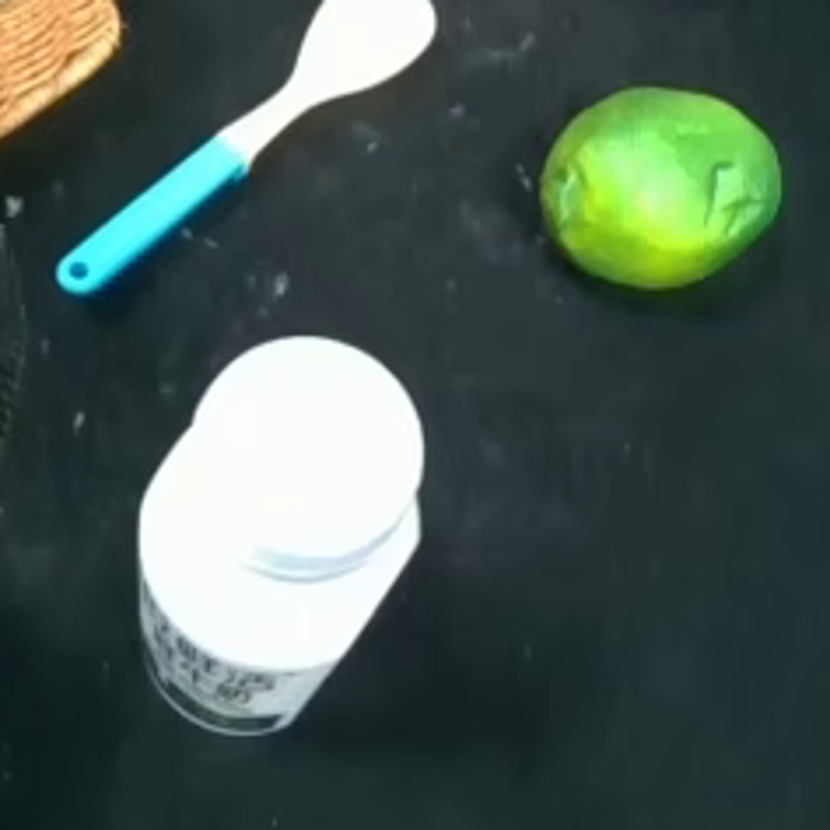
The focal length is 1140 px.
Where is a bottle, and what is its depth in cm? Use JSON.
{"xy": [274, 530], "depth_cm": 18.9}
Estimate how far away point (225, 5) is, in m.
0.427
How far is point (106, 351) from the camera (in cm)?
35.2
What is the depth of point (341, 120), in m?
0.410
